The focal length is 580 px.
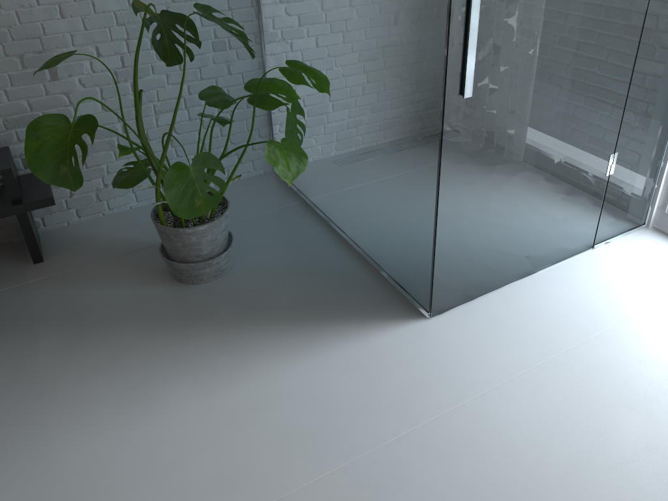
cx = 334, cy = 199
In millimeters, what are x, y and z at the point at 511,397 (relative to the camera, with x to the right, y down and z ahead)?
(543, 607, 1761)

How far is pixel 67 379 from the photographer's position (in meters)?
1.89

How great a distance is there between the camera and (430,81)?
170 centimetres

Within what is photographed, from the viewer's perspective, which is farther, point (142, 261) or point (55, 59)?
point (142, 261)

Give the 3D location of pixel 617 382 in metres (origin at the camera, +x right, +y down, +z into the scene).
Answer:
(0.88, 0.57, 1.80)

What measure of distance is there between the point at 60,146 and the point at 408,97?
1055 mm

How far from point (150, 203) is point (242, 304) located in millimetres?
982

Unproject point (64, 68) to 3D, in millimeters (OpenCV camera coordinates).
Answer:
(-1141, -551, 2438)

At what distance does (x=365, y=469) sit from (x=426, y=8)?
129 cm

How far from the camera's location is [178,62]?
2.28 metres

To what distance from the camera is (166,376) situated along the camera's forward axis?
6.19 feet

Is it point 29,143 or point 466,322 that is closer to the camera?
point 29,143

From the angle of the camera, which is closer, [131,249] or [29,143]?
[29,143]

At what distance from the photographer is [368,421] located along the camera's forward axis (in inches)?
67.0

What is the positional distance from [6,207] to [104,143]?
530 mm

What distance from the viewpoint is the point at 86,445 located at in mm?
1664

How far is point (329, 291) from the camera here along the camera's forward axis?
7.34 feet

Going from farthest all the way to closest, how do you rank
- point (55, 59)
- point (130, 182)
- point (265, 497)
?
1. point (130, 182)
2. point (55, 59)
3. point (265, 497)

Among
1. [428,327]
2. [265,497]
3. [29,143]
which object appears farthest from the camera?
[428,327]

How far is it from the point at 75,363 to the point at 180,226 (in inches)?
23.5

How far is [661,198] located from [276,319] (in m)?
1.71

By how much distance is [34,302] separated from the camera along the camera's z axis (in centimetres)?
224

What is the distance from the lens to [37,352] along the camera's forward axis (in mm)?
2000
